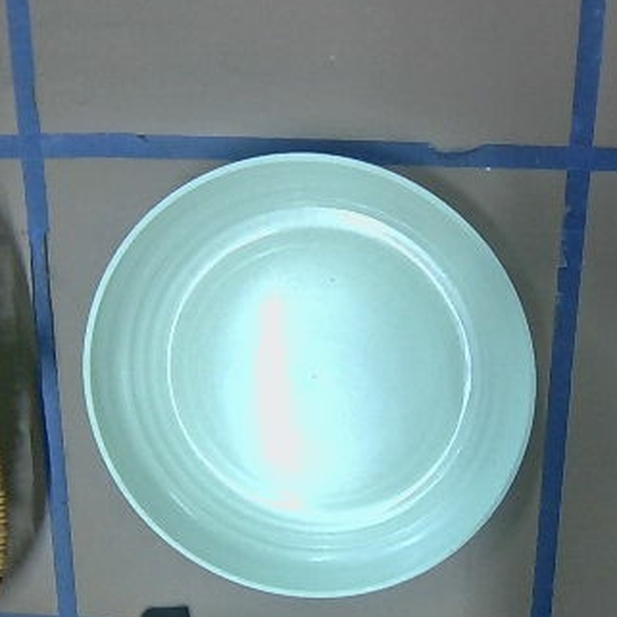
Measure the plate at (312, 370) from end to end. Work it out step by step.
True span ≈ 19.5 cm
Edge pixels: (85, 374), (533, 374)
Span in pixels = 533 - 85 = 448 px
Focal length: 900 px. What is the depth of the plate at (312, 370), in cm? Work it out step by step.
Distance from the camera = focal length * true span / span in pixels = 900 * 19.5 / 448 = 39.2 cm
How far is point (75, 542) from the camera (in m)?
0.45
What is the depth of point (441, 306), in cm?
39.3
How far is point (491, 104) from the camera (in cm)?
37.7
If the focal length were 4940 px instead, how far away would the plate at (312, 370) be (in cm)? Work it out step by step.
Distance from the camera = focal length * true span / span in pixels = 4940 * 19.5 / 448 = 215.0 cm
